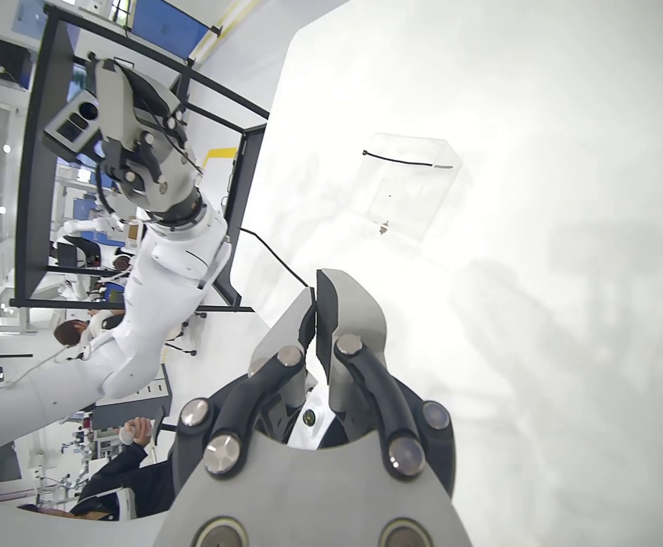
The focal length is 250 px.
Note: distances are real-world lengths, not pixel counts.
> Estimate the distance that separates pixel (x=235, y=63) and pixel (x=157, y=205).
302.4 cm
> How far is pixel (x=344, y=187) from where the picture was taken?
37.5 cm
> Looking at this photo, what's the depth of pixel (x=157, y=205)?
23.8 cm
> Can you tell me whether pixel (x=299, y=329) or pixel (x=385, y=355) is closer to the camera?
pixel (x=299, y=329)
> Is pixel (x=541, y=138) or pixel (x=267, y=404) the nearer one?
pixel (x=267, y=404)
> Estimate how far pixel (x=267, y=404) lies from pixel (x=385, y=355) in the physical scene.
25.2 cm
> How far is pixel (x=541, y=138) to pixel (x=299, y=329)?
26.4 cm
